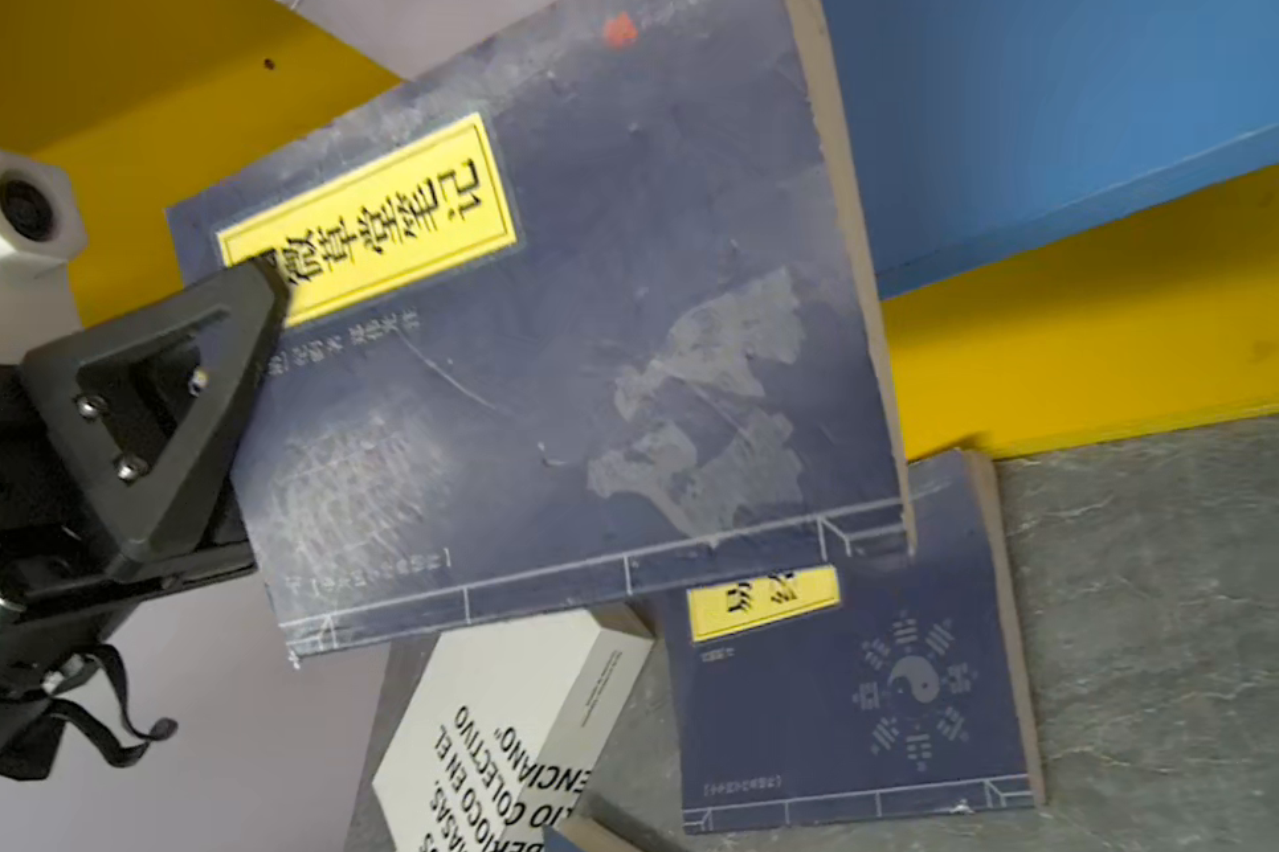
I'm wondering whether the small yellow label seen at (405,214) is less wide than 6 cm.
yes
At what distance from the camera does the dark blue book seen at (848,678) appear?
39.1 cm
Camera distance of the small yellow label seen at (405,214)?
22.9 cm
